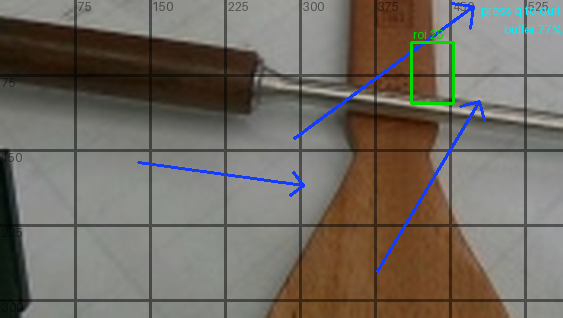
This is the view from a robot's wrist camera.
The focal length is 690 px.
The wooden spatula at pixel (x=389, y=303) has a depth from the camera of 16 cm.
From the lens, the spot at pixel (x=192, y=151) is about 19 cm away.
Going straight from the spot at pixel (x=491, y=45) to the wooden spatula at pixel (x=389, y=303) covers 9 cm.
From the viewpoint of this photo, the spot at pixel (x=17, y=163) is 19 cm away.
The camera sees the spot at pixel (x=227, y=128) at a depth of 19 cm.
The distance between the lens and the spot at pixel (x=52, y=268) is 17 cm.
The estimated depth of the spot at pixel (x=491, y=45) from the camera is 21 cm.
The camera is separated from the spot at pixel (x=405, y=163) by 18 cm.
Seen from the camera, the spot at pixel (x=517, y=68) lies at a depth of 20 cm.
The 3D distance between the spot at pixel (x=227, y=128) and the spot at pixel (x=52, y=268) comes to 6 cm.
